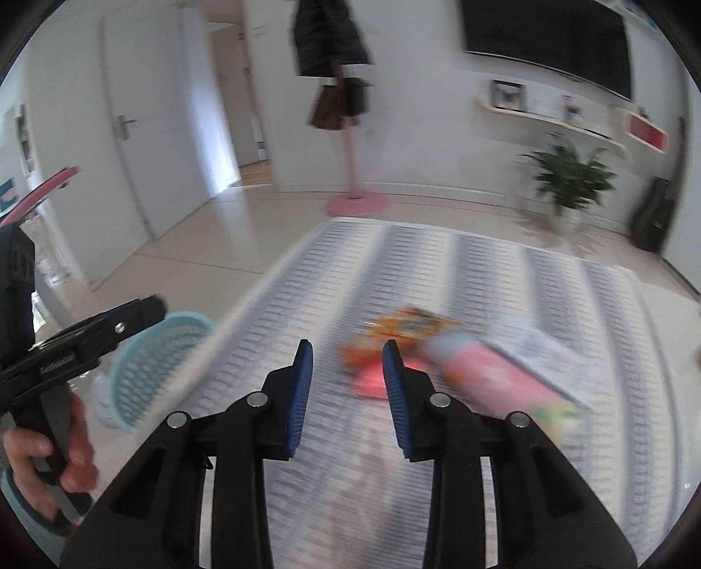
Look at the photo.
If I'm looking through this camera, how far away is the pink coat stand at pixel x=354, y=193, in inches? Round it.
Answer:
About 60 inches.
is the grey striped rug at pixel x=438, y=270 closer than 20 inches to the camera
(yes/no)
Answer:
Yes.
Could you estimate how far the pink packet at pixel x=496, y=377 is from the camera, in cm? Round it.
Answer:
About 20 centimeters.
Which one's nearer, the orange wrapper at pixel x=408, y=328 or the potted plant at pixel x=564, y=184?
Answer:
The orange wrapper.
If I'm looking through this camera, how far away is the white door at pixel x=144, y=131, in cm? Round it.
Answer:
About 132 centimeters.
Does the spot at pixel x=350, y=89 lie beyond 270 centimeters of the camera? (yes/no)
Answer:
No.
